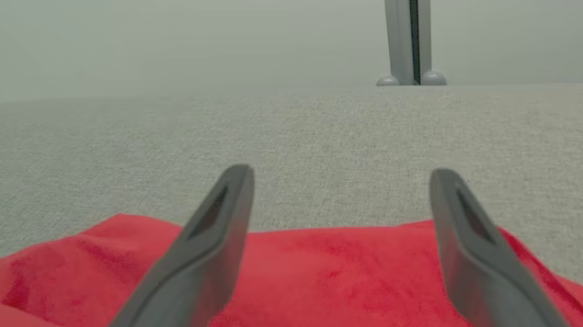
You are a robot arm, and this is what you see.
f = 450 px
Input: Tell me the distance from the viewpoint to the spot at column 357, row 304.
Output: 19.0 centimetres
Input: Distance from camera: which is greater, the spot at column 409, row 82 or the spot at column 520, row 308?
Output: the spot at column 409, row 82
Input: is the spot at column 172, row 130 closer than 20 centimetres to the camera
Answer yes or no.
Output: no
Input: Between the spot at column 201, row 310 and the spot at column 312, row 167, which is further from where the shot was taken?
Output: the spot at column 312, row 167
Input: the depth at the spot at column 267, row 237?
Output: 24.1 centimetres
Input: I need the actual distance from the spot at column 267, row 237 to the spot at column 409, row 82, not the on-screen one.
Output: 52.9 centimetres
